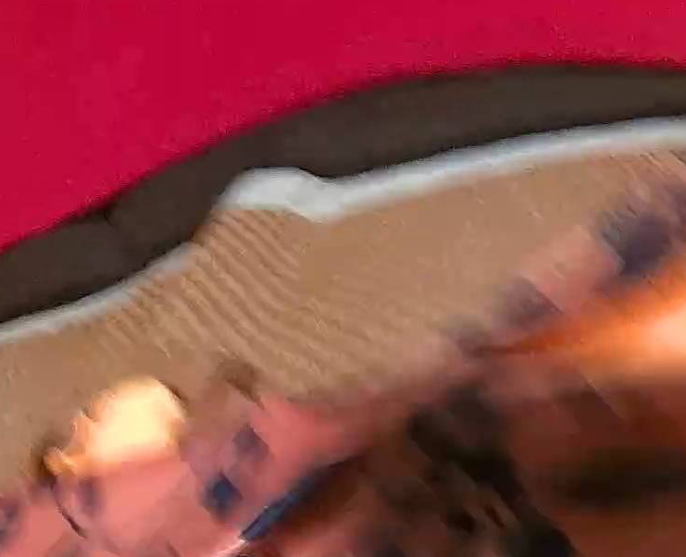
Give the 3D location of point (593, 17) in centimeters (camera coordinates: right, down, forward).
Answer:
(14.5, -16.8, 29.8)

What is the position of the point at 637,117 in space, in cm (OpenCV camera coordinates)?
(17.1, -10.5, 30.1)

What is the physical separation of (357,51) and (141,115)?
0.508 feet

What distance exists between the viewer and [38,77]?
0.389 m

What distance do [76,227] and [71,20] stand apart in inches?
6.58

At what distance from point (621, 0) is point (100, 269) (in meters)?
0.403

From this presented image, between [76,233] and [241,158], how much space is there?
0.147m

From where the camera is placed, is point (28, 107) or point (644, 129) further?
point (28, 107)

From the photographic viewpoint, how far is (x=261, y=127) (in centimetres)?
35.9

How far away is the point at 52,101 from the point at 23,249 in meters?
0.122

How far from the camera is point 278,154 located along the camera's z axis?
36.0 cm

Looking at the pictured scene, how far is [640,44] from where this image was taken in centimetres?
29.3

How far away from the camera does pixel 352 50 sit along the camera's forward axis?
1.108 feet

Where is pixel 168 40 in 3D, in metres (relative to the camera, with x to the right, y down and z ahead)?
(-0.120, -0.173, 0.364)

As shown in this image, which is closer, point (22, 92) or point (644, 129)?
point (644, 129)

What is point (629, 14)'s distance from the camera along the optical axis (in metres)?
0.292

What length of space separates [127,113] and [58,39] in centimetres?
10.0

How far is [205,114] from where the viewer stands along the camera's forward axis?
0.366 metres

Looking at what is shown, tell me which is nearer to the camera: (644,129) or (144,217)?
(644,129)

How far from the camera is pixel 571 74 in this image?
30.7 centimetres

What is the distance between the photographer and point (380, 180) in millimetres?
335
